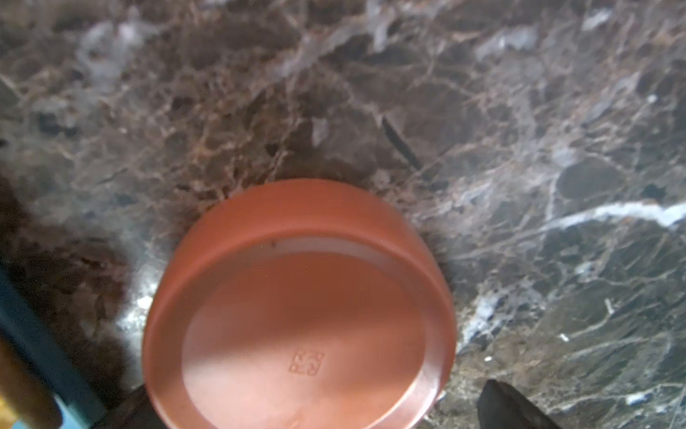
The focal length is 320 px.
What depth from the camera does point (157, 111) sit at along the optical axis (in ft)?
0.229

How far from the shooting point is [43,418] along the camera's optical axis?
0.068m

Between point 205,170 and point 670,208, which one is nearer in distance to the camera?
point 205,170

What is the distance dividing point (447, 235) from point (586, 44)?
0.180 ft

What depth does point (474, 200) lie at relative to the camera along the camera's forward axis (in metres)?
0.093

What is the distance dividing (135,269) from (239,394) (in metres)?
0.042

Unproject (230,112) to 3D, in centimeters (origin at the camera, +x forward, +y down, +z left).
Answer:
(7.3, -2.2, 2.6)

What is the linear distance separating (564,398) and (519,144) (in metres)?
0.109

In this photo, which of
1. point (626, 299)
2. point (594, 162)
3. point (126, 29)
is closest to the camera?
point (126, 29)

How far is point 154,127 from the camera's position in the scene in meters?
0.071

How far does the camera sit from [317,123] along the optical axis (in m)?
0.077

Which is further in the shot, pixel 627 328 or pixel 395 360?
pixel 627 328

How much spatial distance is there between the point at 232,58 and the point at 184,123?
18 millimetres

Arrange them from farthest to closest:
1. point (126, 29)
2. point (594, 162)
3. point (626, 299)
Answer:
point (626, 299), point (594, 162), point (126, 29)

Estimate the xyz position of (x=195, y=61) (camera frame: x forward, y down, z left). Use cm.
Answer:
(6.8, -3.1, 3.2)

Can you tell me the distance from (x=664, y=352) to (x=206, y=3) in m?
0.195

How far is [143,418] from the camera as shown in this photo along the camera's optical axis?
0.254 ft

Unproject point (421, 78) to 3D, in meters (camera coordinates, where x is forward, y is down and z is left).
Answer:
(0.078, -0.030, -0.019)

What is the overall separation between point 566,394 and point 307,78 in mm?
153

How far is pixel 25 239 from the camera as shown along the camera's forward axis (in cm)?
7.4

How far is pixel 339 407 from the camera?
0.086 metres

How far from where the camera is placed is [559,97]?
3.39 inches
